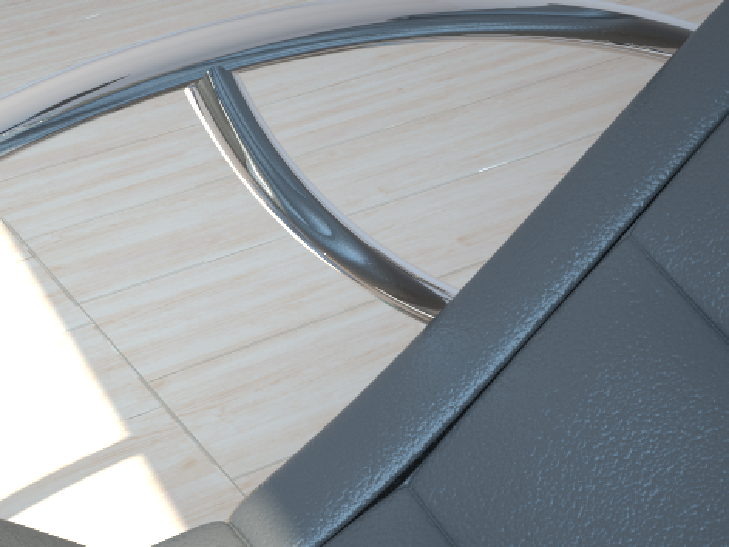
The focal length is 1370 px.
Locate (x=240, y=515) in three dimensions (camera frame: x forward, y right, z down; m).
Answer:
(0.86, -0.08, 0.15)

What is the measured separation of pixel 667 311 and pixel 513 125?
1.56m

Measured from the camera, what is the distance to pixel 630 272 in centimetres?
83

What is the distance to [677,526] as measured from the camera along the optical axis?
740 millimetres

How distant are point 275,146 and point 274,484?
0.70 feet

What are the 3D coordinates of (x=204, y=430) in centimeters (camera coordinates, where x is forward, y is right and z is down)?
(161, -19, 19)

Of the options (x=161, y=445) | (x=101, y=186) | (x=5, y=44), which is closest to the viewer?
(x=161, y=445)

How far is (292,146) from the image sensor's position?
235 centimetres

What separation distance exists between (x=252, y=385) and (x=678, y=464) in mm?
984

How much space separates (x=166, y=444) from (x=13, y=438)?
0.19 meters

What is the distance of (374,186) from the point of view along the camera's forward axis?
7.14 ft

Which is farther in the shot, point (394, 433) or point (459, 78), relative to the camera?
point (459, 78)

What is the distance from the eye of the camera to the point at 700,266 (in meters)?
0.82

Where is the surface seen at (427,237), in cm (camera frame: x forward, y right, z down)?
(201, 9, -5)

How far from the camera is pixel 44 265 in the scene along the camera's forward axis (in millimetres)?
2024

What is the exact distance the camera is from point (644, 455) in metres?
0.77

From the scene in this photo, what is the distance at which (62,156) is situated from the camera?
7.83 feet

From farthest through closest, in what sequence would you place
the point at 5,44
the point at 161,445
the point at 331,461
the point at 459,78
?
the point at 5,44 → the point at 459,78 → the point at 161,445 → the point at 331,461

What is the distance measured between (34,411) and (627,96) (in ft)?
4.05

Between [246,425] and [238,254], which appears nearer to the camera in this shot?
[246,425]

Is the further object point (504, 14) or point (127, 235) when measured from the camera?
point (127, 235)

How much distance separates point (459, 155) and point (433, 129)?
0.41 feet

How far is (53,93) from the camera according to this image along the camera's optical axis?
746 millimetres
